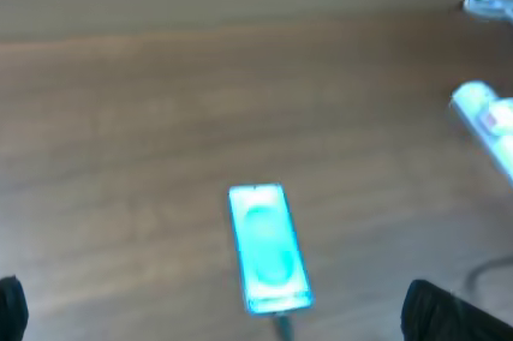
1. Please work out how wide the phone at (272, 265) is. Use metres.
around 0.070m
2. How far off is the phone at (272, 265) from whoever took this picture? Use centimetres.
around 42.5cm
